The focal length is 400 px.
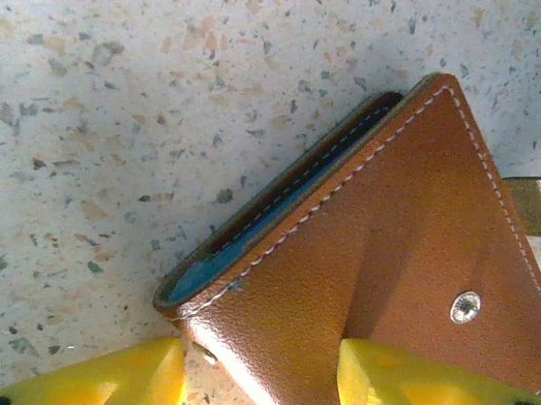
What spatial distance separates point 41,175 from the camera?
0.241 ft

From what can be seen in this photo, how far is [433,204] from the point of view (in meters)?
0.09

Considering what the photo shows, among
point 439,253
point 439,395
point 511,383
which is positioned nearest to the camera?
point 439,395

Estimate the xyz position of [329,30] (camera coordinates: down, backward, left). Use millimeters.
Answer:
(-38, -91, -13)

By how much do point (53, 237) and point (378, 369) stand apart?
0.217 ft

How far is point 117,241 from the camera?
0.267 ft

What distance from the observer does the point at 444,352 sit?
10.2 centimetres

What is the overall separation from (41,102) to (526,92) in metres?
0.13

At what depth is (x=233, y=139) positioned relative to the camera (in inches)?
3.43

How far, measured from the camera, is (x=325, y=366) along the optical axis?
88 mm

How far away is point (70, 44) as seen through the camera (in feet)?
0.23

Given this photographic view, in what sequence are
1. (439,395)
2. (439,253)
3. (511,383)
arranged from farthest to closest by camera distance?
(511,383) → (439,253) → (439,395)

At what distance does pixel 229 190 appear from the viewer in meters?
0.09

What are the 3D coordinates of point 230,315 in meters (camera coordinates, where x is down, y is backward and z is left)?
(0.022, -0.076, 0.008)

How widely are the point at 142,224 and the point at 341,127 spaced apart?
4.9 centimetres

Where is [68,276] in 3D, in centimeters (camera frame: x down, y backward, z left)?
(1.5, -7.9, 4.1)

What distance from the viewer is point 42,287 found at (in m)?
0.08

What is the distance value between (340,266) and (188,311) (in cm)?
3.2

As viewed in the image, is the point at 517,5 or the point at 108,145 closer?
the point at 108,145

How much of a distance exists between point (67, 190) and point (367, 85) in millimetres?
71

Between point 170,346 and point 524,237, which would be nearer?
point 170,346

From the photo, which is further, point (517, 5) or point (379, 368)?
point (517, 5)

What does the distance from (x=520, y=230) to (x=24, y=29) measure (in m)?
0.12
